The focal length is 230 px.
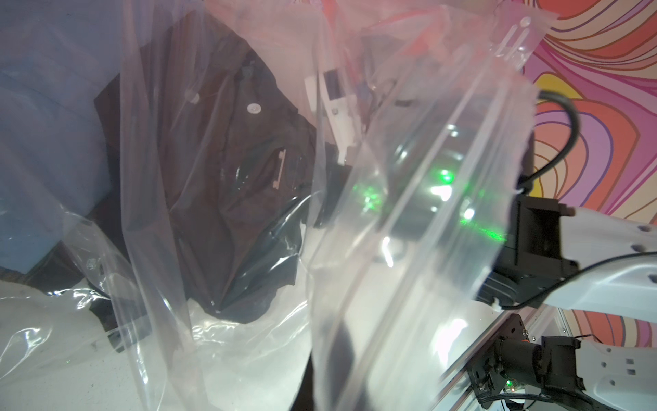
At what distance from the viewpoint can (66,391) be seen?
0.614 ft

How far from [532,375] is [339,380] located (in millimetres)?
483

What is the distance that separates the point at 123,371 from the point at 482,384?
20.57 inches

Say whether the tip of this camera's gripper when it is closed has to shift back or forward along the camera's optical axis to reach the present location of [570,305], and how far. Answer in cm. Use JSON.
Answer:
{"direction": "forward", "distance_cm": 8.0}

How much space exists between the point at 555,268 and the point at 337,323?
17.3cm

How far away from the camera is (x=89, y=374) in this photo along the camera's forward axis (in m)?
0.194

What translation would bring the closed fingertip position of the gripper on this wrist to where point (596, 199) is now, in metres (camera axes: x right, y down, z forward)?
(0.606, -0.056, 0.422)

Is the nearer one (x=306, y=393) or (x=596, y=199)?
(x=306, y=393)

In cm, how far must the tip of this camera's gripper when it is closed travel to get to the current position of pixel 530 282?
16.5

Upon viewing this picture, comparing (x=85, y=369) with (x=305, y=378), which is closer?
(x=305, y=378)

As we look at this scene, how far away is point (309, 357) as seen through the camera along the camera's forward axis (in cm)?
7.3

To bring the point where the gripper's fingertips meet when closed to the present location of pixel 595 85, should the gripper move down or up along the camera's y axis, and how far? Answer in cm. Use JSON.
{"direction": "up", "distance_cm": 28.4}

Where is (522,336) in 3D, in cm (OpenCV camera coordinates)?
(41.0, 26.6, 48.5)

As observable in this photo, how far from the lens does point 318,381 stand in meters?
0.064

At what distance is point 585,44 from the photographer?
1.611 ft

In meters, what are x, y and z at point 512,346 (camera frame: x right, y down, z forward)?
(0.329, 0.240, 0.409)

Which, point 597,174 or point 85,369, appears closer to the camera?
point 85,369

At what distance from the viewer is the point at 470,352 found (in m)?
0.420

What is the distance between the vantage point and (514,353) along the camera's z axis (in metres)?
0.398

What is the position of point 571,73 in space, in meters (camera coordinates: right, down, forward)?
(0.550, -0.272, 0.517)

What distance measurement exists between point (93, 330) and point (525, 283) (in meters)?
0.353

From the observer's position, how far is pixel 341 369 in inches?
2.70

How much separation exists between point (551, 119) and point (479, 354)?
54.3 cm

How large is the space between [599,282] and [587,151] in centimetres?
56.1

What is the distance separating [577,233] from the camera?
173 millimetres

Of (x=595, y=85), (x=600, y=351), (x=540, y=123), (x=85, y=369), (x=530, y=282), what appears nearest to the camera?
(x=530, y=282)

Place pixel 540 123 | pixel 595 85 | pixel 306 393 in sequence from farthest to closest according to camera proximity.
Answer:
pixel 540 123 > pixel 595 85 > pixel 306 393
